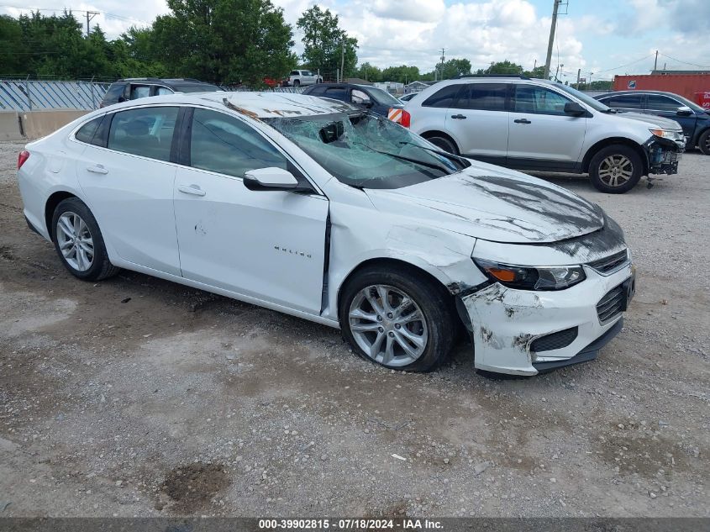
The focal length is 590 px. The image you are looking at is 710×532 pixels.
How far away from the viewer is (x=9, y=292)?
16.5 ft

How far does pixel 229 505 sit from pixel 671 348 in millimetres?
3157

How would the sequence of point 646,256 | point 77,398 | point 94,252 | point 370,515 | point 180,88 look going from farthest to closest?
1. point 180,88
2. point 646,256
3. point 94,252
4. point 77,398
5. point 370,515

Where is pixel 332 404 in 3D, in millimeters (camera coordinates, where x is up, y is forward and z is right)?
(-791, 3348, -129)

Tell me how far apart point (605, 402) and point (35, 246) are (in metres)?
5.78

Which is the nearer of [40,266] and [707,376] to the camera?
[707,376]

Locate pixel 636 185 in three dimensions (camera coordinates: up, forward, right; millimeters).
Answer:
(1395, 10141, 4867)

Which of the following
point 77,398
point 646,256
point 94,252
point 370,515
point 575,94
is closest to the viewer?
point 370,515

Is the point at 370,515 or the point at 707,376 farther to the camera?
the point at 707,376

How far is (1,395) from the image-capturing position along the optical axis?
11.3 feet

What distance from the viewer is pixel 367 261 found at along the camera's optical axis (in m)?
3.55

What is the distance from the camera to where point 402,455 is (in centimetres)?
292

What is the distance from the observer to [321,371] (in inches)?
146

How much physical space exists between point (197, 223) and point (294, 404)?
61.2 inches

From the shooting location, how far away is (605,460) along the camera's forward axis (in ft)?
9.50

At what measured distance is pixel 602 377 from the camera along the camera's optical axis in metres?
3.66

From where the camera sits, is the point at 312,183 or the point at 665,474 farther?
the point at 312,183

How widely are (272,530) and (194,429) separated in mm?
860

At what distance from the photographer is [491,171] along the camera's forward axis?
15.0 ft

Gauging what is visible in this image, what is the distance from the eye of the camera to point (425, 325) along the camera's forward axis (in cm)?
346

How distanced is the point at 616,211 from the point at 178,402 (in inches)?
274

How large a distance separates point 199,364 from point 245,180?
123 cm

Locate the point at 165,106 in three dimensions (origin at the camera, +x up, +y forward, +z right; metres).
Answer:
(1.23, 4.51, -1.46)
